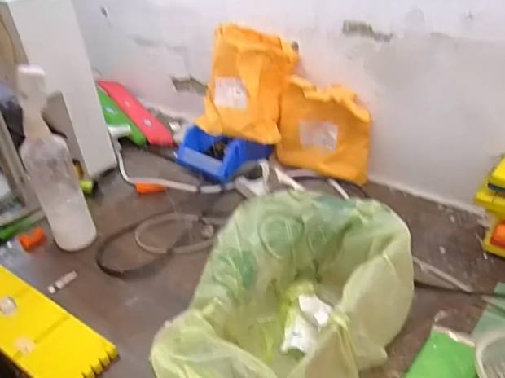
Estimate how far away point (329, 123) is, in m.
0.770
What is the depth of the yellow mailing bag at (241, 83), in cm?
82.2
